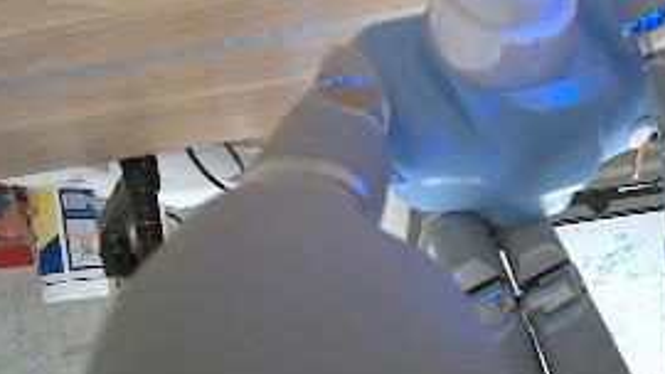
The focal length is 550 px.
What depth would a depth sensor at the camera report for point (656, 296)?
186.4 cm
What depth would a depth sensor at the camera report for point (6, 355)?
135.0 cm
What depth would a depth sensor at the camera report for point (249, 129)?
75.8 cm
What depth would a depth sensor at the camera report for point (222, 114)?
70.4 cm
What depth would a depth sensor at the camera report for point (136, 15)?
47.3 cm
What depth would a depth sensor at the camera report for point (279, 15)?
47.5 cm
